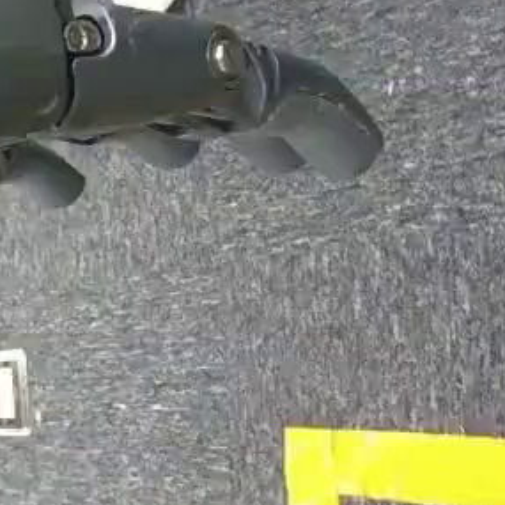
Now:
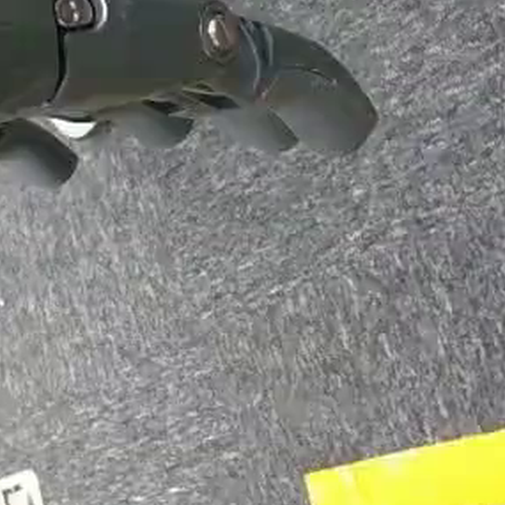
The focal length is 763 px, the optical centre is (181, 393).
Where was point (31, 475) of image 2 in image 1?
[21, 355]
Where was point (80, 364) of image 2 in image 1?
[91, 260]
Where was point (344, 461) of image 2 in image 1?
[326, 425]
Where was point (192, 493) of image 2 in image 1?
[173, 415]
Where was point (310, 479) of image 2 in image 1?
[290, 433]
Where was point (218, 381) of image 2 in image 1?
[223, 315]
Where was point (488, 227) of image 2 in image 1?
out of view
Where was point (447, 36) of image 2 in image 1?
out of view
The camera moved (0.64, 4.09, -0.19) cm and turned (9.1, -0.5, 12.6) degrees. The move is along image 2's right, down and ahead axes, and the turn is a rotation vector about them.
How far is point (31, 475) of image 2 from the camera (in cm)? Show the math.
In image 1: (21, 355)
Lens distortion: small
Corrected for the turn = (21, 355) rotated by (-9.1, 0.5, -12.6) degrees = (35, 511)
Parallax in y = 511 - 475 = 36 px
Pixels from centre = 511 - 393 = 118 px
Depth = (focal length · move down - pixels from centre · move ahead) / parallax = (763 · 4.09 - 118 · (-0.19)) / 36 = (3120.67 - (-22.42)) / 36 = 3143.09 / 36 = 87.3 cm
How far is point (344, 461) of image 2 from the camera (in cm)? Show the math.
In image 1: (326, 425)
Lens distortion: small
Corrected for the turn = (326, 425) rotated by (-9.1, 0.5, -12.6) degrees = (352, 513)
Parallax in y = 513 - 461 = 52 px
Pixels from centre = 513 - 393 = 120 px
Depth = (focal length · move down - pixels from centre · move ahead) / parallax = (763 · 4.09 - 120 · (-0.19)) / 52 = (3120.67 - (-22.8)) / 52 = 3143.47 / 52 = 60.5 cm
